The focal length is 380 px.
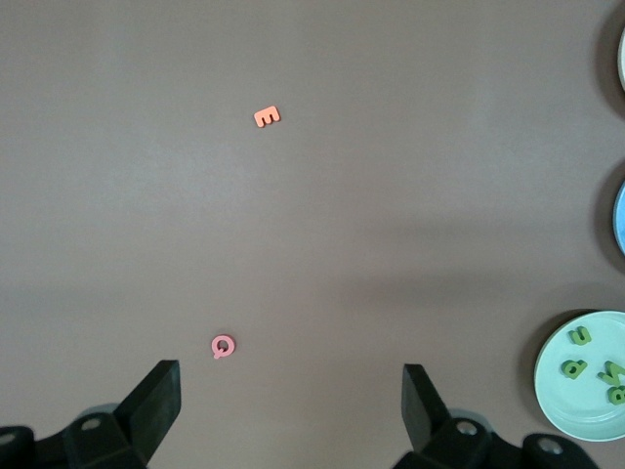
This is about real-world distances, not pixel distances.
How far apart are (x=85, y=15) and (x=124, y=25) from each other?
5.3 cm

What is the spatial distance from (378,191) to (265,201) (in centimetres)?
16.2

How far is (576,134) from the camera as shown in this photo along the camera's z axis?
1.748 feet

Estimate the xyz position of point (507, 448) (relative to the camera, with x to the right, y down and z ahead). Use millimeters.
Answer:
(53, 59, 105)

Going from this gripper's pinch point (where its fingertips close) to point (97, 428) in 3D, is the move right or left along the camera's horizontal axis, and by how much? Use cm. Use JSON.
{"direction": "left", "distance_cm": 5.1}

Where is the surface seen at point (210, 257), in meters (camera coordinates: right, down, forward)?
(-0.152, 0.027, 0.547)

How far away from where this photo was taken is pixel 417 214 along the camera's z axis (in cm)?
54.3

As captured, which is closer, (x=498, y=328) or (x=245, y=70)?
(x=245, y=70)

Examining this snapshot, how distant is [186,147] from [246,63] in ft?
0.464

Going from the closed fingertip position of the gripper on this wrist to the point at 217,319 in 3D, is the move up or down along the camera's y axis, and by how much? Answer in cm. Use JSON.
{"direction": "down", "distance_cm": 5.6}

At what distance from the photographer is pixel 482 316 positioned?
562 mm

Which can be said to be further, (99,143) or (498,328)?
(498,328)

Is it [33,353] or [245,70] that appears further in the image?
[33,353]

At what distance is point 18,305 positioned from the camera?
21.79 inches

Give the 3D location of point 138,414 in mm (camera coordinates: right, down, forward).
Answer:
(-55, 55, 117)

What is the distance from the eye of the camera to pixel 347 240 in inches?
21.51

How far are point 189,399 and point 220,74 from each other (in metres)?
0.476

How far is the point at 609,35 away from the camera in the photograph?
518 mm

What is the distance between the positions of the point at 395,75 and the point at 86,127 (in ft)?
1.429

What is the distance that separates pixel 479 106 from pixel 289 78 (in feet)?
0.876

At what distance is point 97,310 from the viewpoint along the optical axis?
0.555 metres

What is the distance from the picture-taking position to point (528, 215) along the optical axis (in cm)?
54.5

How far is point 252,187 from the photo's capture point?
0.536 metres

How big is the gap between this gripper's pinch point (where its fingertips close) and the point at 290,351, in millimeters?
415

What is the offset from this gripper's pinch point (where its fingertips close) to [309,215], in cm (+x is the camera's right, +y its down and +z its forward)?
(0.1, -9.6, 37.7)
